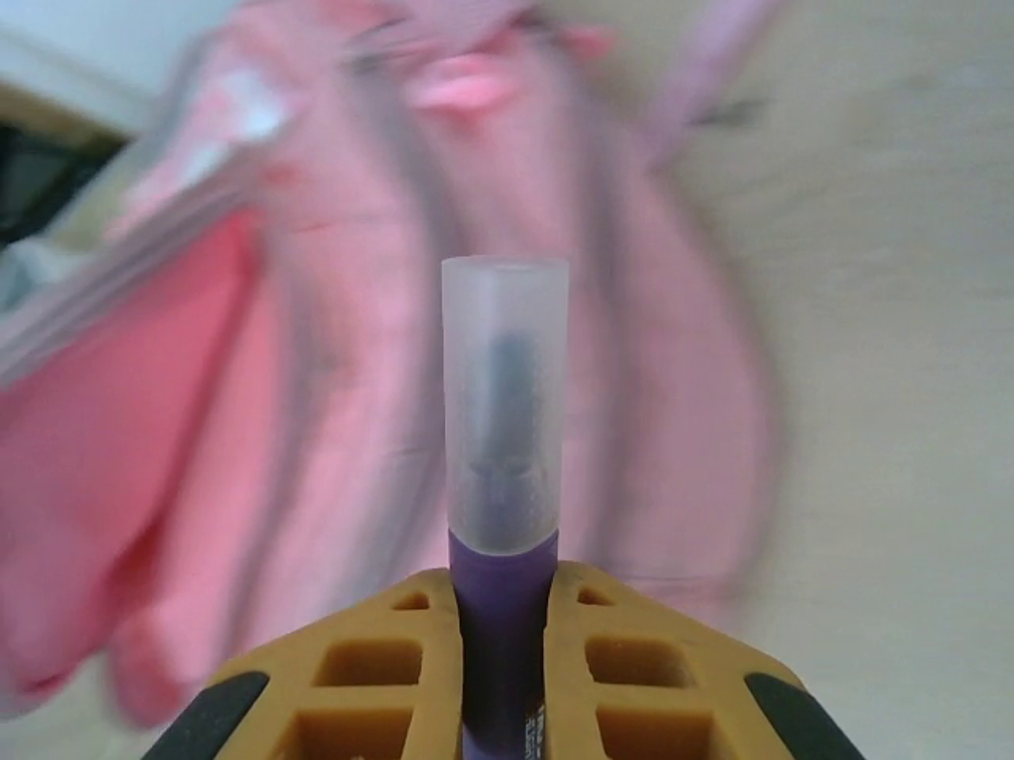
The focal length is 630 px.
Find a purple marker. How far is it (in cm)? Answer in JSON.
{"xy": [504, 304], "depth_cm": 7.1}
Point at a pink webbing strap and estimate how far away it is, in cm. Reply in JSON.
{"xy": [731, 27], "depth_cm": 26.6}
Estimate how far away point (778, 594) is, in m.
0.227
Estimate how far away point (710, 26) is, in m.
0.272
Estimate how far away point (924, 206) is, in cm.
21.6
